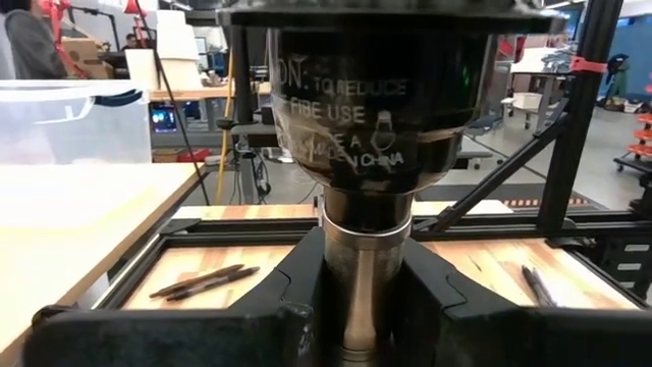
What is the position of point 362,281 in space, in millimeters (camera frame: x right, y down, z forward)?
(8, 22, 77)

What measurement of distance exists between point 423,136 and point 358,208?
21 mm

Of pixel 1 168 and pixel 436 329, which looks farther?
pixel 1 168

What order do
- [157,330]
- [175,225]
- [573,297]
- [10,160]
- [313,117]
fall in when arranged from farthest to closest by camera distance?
[10,160] → [175,225] → [573,297] → [313,117] → [157,330]

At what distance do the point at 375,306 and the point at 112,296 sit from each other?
401 mm

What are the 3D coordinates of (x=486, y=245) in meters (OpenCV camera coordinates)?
(0.237, 0.087, 0.494)

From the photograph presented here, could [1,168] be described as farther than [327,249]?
Yes

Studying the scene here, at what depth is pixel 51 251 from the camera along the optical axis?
420 mm

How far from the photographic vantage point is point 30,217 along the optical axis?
48.4cm

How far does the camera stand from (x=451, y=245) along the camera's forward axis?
494mm

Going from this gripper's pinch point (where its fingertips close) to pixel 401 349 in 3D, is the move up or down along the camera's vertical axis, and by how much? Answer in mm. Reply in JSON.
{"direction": "down", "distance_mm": 23}

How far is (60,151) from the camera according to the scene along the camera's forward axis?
63.7 centimetres

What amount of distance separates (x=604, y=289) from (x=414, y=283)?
0.495m

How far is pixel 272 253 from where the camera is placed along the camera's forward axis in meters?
0.460

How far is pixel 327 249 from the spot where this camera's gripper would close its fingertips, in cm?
3.1

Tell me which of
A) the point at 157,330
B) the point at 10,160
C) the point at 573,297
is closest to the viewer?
the point at 157,330

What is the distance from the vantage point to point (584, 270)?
0.451 m

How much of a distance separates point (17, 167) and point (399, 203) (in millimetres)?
829

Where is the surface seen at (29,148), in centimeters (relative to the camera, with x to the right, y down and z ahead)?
(-56.2, -7.3, 61.1)

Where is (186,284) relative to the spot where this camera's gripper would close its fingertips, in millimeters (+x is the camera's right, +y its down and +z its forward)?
(-177, 96, 277)

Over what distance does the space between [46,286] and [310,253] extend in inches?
16.82

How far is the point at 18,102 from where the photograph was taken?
575 mm

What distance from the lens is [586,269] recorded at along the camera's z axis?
0.454 meters

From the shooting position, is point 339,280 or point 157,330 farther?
point 339,280

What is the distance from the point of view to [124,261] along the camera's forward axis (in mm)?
444

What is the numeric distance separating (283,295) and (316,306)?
0.011 metres

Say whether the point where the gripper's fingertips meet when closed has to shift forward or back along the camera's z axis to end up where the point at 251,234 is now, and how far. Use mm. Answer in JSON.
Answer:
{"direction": "forward", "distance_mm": 376}
